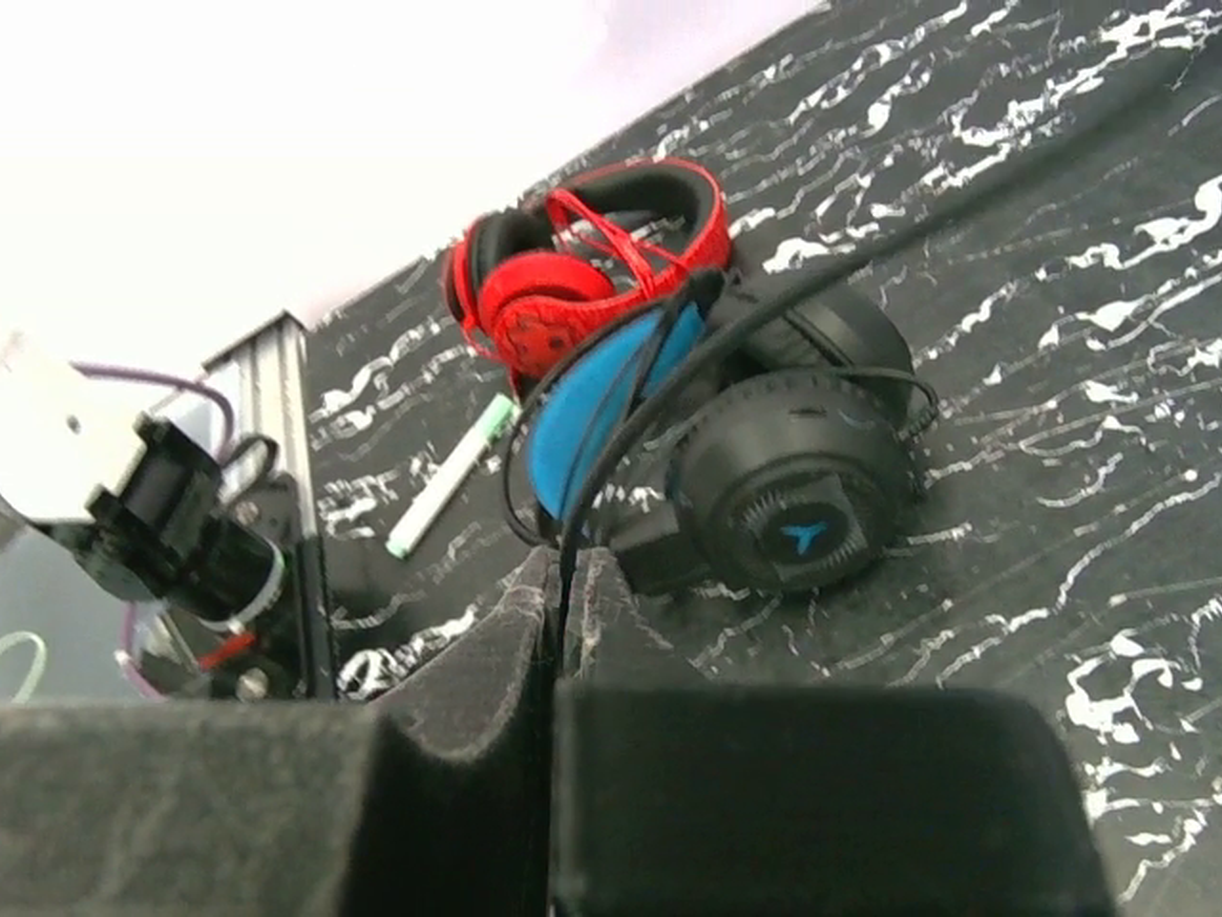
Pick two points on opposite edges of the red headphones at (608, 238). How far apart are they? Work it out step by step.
Actual span: about 18.9 cm
Endpoints: (463, 325), (712, 177)
Span in the image = sqrt((712 - 463)^2 + (325 - 177)^2) = 290 px
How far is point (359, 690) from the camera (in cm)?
46.0
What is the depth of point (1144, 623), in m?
0.315
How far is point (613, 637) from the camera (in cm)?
9.7
